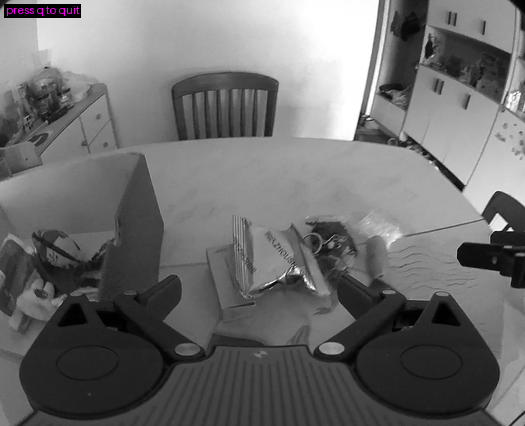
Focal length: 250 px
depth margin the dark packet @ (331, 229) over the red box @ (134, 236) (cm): 10.3
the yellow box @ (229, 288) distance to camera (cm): 21.1
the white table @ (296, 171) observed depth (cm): 41.0
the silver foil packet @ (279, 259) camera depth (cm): 22.4
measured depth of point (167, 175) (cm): 38.5
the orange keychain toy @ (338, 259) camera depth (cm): 25.7
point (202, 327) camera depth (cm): 21.4
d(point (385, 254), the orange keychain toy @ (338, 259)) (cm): 5.9
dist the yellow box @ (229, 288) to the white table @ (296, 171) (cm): 26.1
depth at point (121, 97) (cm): 88.5
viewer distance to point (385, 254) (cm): 25.7
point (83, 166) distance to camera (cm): 22.1
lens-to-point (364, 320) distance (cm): 7.2
